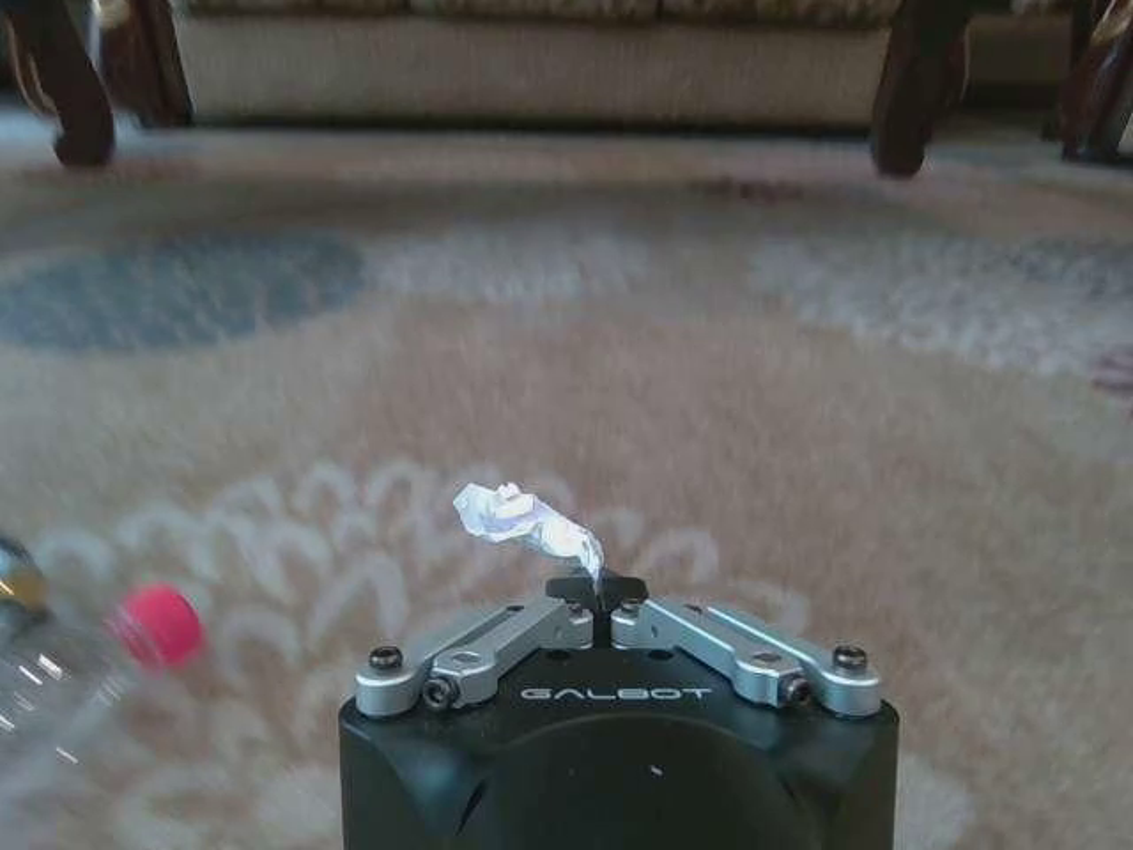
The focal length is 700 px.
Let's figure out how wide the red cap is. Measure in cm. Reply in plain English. About 3.4 centimetres, judging by the image.
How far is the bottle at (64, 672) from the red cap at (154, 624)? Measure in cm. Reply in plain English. Roughly 6.7 centimetres.
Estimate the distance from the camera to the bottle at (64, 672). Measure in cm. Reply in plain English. 28.5 centimetres or so.
